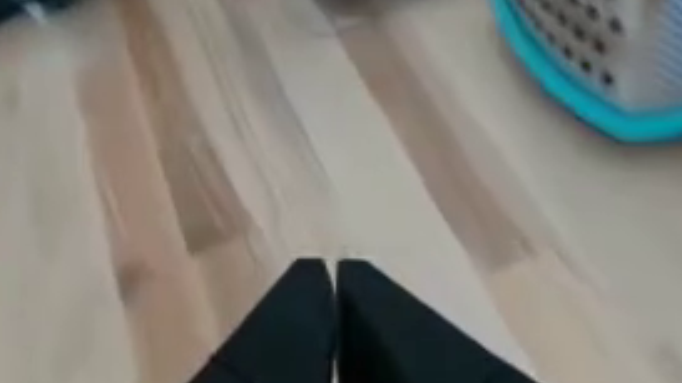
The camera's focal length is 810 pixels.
Tell me the distance from the viewpoint to the point at (x=73, y=16). A rough figure will do. Don't use digits. twenty-three inches
Could you estimate how far the point at (x=379, y=133) is from the camera? A rough figure will do. Don't use digits. eighteen inches
the depth at the point at (x=638, y=319)? A rough figure will do. Don't use digits. fifteen inches
What is the depth value of the point at (x=88, y=327)? A rough figure will do. Don't use digits. seventeen inches
What's the distance from my viewpoint to the point at (x=675, y=88)? A rough figure will do. Don't use digits. fifteen inches
